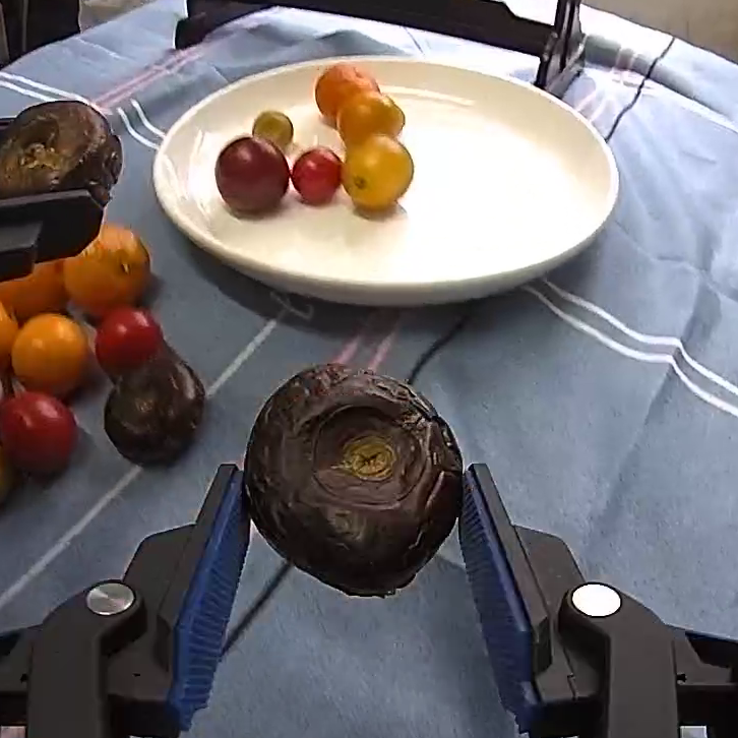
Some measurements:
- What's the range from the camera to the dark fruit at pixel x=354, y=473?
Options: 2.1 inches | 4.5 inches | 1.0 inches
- 4.5 inches
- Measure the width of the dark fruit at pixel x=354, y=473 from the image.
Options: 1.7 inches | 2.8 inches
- 1.7 inches
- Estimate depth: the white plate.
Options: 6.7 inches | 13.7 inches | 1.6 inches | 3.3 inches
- 13.7 inches
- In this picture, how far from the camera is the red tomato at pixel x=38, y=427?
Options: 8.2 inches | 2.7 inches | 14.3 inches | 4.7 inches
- 8.2 inches
